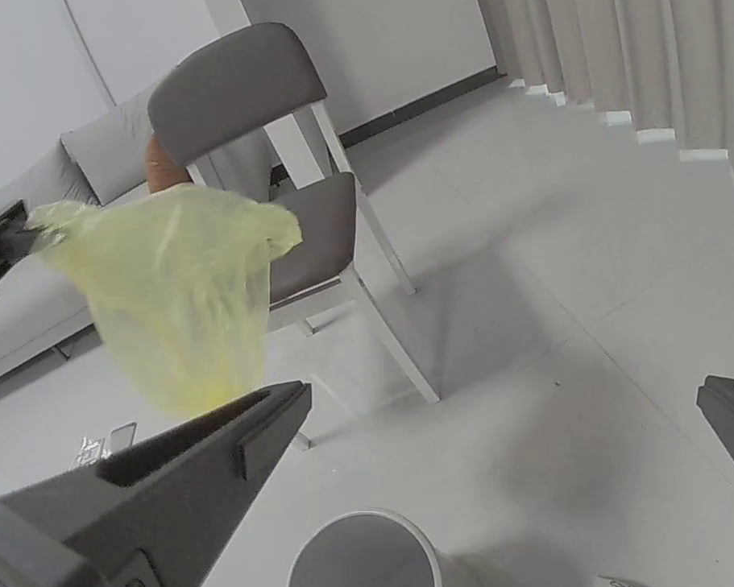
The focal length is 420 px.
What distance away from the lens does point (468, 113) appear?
1.962 meters

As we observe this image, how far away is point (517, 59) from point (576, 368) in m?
1.732

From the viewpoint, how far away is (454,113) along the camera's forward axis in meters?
2.057

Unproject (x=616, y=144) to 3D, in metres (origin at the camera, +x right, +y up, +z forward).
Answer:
(0.873, 0.505, 1.226)

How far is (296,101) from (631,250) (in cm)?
88.3

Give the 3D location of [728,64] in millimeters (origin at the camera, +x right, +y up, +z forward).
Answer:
(912, 557, 684)

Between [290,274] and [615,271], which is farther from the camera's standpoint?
[615,271]

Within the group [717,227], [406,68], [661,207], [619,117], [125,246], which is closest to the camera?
[125,246]

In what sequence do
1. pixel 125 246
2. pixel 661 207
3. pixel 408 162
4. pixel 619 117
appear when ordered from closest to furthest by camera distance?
pixel 125 246
pixel 661 207
pixel 619 117
pixel 408 162

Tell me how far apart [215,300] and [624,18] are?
4.368ft

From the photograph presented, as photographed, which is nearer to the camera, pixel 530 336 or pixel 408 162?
pixel 530 336

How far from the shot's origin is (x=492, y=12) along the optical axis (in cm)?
174.6

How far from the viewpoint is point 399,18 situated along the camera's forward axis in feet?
6.205

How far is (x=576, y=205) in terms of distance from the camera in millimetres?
1125

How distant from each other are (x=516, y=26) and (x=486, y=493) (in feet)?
6.248

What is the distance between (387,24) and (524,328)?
5.882ft

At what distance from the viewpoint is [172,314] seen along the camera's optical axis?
1.436 ft

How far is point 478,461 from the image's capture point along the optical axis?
2.607ft

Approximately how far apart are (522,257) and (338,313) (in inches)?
22.43

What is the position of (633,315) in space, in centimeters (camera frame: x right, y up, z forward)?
(56.9, -7.4, 80.1)

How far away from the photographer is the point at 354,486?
35.19 inches

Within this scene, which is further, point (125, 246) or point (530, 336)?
point (530, 336)

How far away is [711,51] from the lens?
0.730 meters
